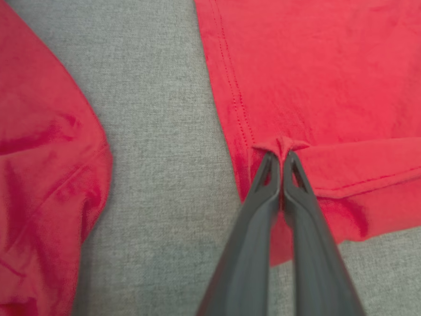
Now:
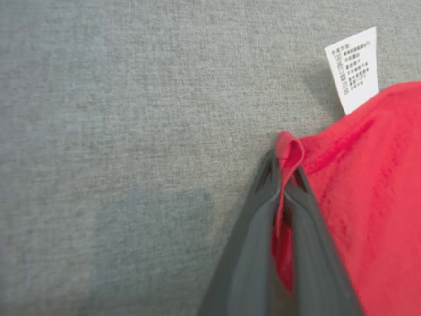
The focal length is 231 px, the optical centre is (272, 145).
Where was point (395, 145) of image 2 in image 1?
[383, 114]
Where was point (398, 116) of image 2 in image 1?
[385, 96]
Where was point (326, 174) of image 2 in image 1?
[329, 127]
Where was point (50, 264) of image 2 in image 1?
[157, 158]
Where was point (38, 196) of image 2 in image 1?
[154, 121]
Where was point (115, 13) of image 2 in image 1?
[198, 30]
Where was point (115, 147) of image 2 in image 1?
[197, 100]
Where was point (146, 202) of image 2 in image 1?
[213, 131]
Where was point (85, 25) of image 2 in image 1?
[181, 36]
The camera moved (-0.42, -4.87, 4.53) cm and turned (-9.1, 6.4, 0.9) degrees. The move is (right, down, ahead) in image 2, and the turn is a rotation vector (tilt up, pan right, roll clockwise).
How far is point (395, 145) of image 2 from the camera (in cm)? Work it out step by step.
Match in image 1: (383, 114)
Lens distortion: small
Without the rotation = (383, 114) rotated by (9.1, -6.4, -0.9) degrees = (355, 76)
Disparity in y = 76 - 145 = -69 px
Pixels from centre = 76 - 145 = -69 px
Depth = (focal length * move down - pixels from centre * move ahead) / disparity = (231 * (-4.87) - (-69) * 4.53) / (-69) = (-1124.97 - (-312.57)) / (-69) = -812.4 / (-69) = 11.8 cm
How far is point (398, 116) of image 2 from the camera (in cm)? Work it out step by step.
Match in image 1: (385, 96)
Lens distortion: small
Without the rotation = (385, 96) rotated by (9.1, -6.4, -0.9) degrees = (358, 58)
Disparity in y = 58 - 116 = -58 px
Pixels from centre = 58 - 145 = -87 px
Depth = (focal length * move down - pixels from centre * move ahead) / disparity = (231 * (-4.87) - (-87) * 4.53) / (-58) = (-1124.97 - (-394.11)) / (-58) = -730.86 / (-58) = 12.6 cm
